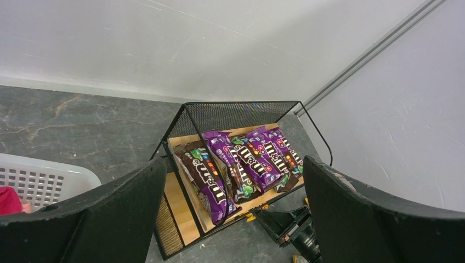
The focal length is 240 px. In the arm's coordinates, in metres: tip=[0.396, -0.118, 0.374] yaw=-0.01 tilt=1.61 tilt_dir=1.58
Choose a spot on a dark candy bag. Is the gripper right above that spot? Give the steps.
Dark candy bag: at (191, 153)
Spot straight below the gripper: below the picture
Gap right in the picture: about 0.027 m
Gap up in the picture: about 0.122 m
Picture right, in the arm's axes = (cos(yaw), sin(yaw)) = (cos(-0.01), sin(-0.01)) = (1.000, -0.010)
Picture up, in the arm's axes = (-sin(yaw), cos(yaw)) = (0.010, 1.000)
Move = gap right * picture right + gap up * picture up = 0.027 * (1.000, -0.010) + 0.122 * (0.010, 1.000) = (0.028, 0.122) m
New position = tip + move = (0.396, -0.118) + (0.028, 0.122) = (0.424, 0.004) m
Distance to move = sqrt(0.028^2 + 0.122^2) = 0.125 m
Lined up (within 0.02 m)? 0.125 >= 0.02, so no
